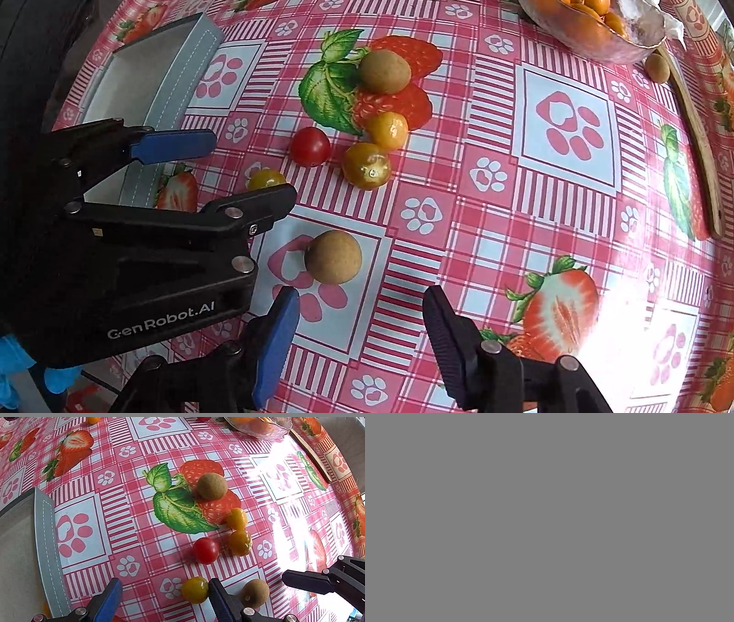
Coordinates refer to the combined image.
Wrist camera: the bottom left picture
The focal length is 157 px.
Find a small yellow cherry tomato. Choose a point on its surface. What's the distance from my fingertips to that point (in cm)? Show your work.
Where the fingertips would meet: pixel (164, 580), depth ≈ 13.1 cm
Small yellow cherry tomato: pixel (194, 590), depth ≈ 10.9 cm
Ahead = object depth − fingertip depth = 10.9 − 13.1 = -2.2 cm
Right of the fingertips ≈ 2.2 cm
Down from the fingertips ≈ 0.3 cm
Straight-line distance = √(ahead² + right² + down²) = √((-2.2)² + 2.2² + 0.3²) = 3.1 cm
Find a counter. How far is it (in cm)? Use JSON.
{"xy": [213, 442], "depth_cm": 15.7}
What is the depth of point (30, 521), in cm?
10.0
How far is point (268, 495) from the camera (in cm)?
14.4
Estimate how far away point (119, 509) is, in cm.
13.9
